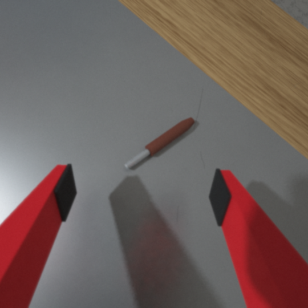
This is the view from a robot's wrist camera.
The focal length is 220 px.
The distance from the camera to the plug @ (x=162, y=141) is 14 cm.
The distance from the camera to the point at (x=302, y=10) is 173 cm.
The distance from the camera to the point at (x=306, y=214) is 15 cm.
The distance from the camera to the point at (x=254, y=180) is 15 cm.
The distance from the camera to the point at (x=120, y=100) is 15 cm.
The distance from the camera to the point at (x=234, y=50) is 19 cm.
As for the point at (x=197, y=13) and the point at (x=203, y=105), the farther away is the point at (x=197, y=13).
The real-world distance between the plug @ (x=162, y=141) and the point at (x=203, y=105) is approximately 5 cm.
